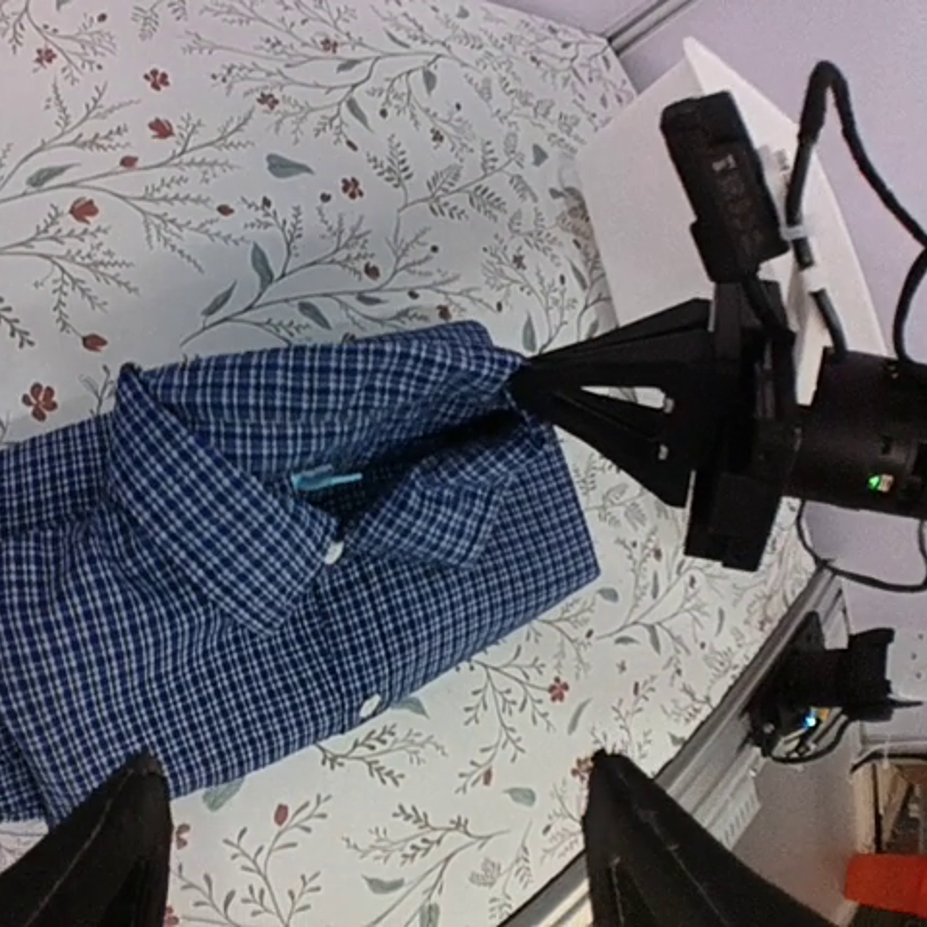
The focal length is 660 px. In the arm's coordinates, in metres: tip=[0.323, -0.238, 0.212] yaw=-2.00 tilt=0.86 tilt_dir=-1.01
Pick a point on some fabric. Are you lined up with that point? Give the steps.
Fabric: at (134, 568)
Going straight down, the gripper lands at: (149, 686)
Gap right in the picture ≈ -0.008 m
Gap up in the picture ≈ 0.042 m
Picture right, in the arm's axes = (cos(yaw), sin(yaw)) = (cos(-2.00), sin(-2.00)) = (-0.416, -0.909)
Picture up, in the arm's axes = (-sin(yaw), cos(yaw)) = (0.909, -0.416)
Move = gap right * picture right + gap up * picture up = -0.008 * (-0.416, -0.909) + 0.042 * (0.909, -0.416) = (0.042, -0.010) m
New position = tip + move = (0.323, -0.238) + (0.042, -0.010) = (0.365, -0.248) m
Length of the move = sqrt(0.042^2 + (-0.010)^2) = 0.043 m
Lined up (within 0.02 m)? 0.043 >= 0.02, so no
